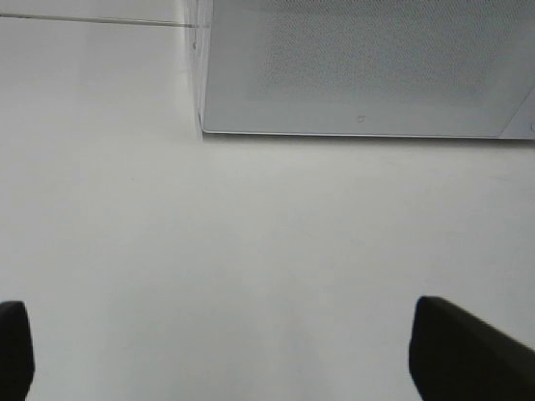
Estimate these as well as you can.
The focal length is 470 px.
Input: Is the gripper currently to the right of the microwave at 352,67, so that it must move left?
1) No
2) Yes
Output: 1)
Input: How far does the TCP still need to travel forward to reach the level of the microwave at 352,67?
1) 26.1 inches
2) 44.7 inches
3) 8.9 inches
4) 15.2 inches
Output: 4)
